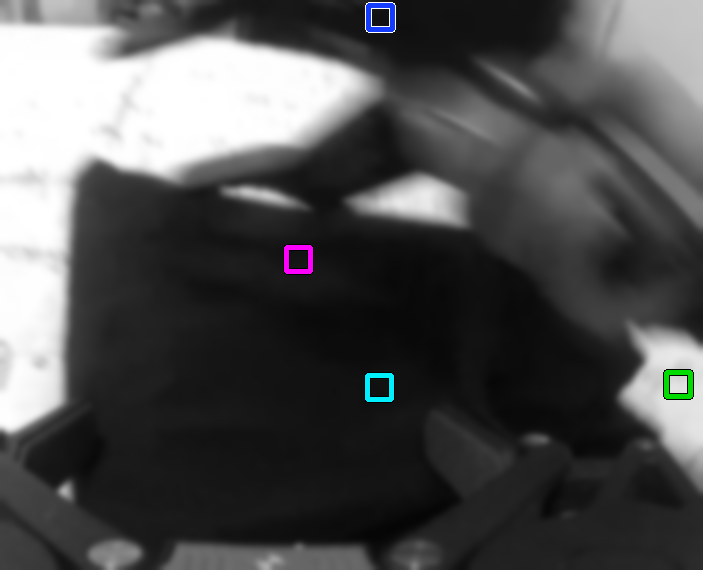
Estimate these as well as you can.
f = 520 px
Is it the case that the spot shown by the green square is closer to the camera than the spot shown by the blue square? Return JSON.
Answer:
{"value": false}
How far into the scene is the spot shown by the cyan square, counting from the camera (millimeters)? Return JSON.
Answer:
{"value_mm": 178}
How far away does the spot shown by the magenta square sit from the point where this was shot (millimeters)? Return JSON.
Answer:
{"value_mm": 226}
